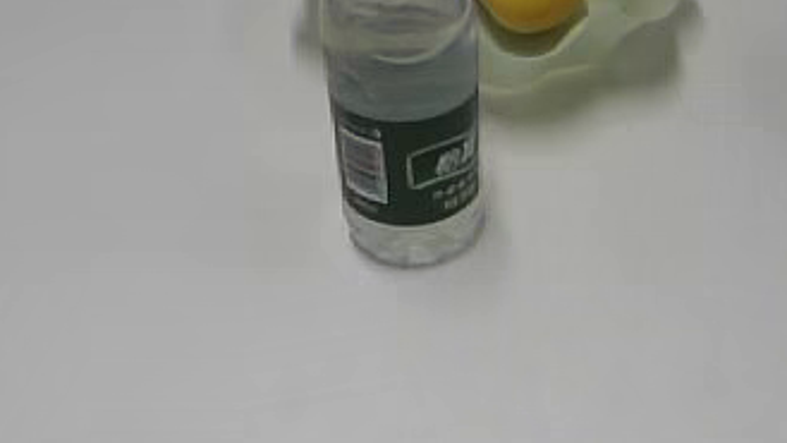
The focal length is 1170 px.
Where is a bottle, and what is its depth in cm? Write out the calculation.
Pixel: (398, 10)
Opposite edges: (323, 51), (475, 37)
Span in pixels = sqrt((475 - 323)**2 + (51 - 37)**2) = 153 px
Actual span ~ 5.5 cm
Distance from the camera = focal length * actual span / span in pixels = 1170 * 5.5 / 153 = 42.1 cm
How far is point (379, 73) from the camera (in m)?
0.419
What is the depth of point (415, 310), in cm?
47.2
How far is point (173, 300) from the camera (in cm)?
47.2
